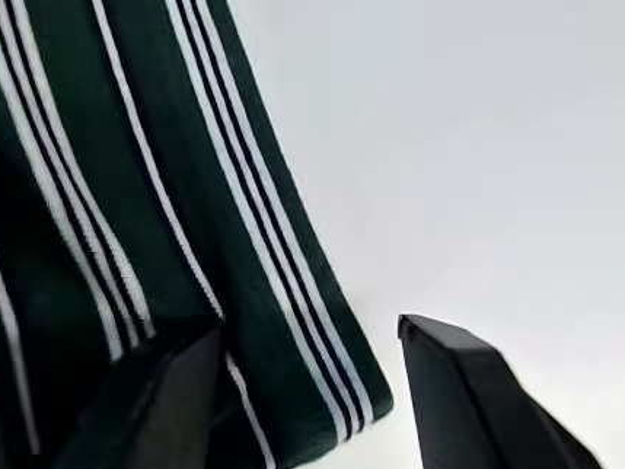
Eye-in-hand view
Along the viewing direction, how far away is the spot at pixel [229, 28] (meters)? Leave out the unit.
0.122
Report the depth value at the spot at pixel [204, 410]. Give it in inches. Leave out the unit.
3.3
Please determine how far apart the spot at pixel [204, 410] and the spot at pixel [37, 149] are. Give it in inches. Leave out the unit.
2.5
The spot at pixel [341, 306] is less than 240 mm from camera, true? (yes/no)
yes
